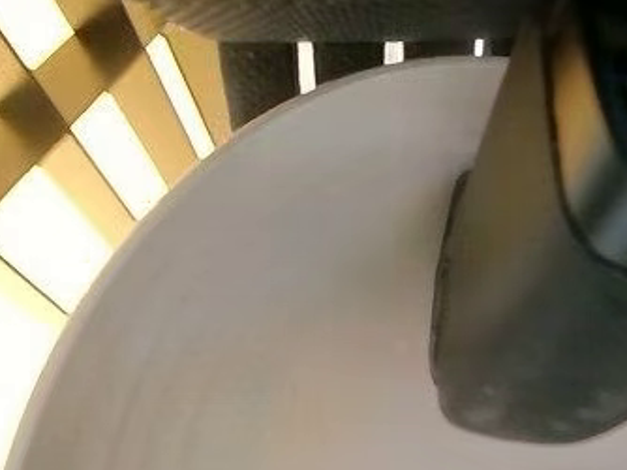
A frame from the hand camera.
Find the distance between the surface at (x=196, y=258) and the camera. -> The distance from the camera to the surface at (x=196, y=258) is 104 mm.
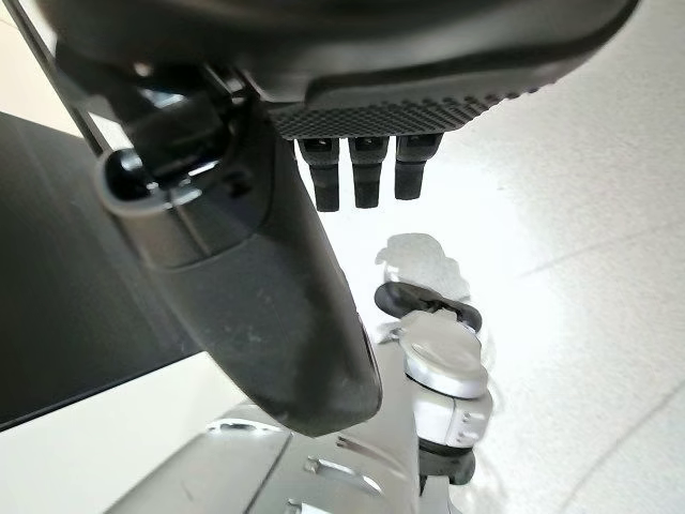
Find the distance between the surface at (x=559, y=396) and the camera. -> The distance from the camera to the surface at (x=559, y=396) is 575 mm.
